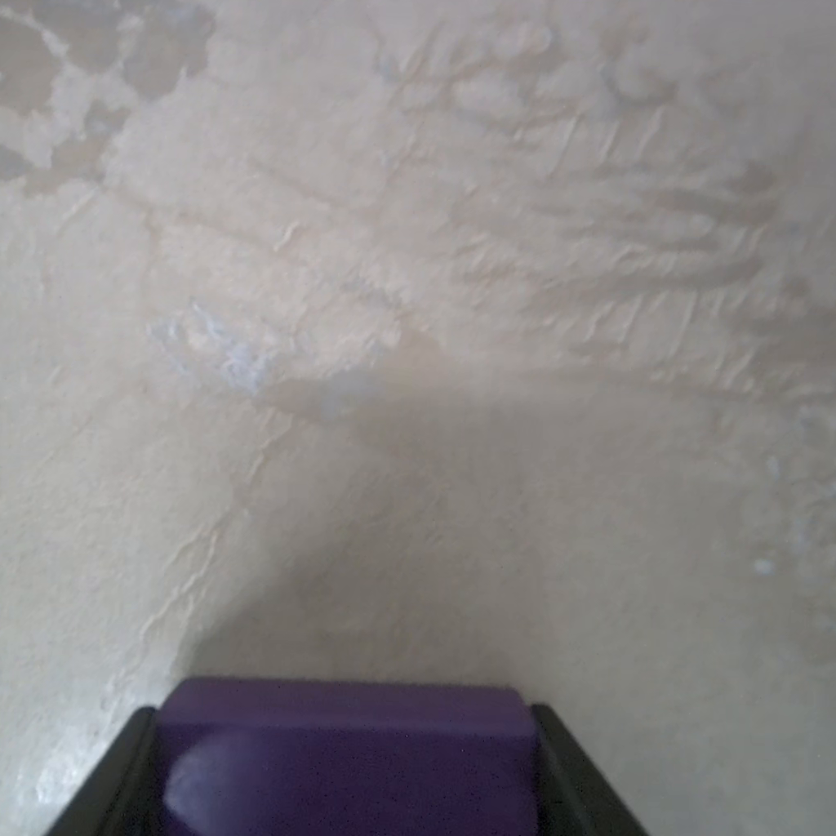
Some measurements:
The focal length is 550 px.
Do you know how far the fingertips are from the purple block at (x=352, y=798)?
1.2 centimeters
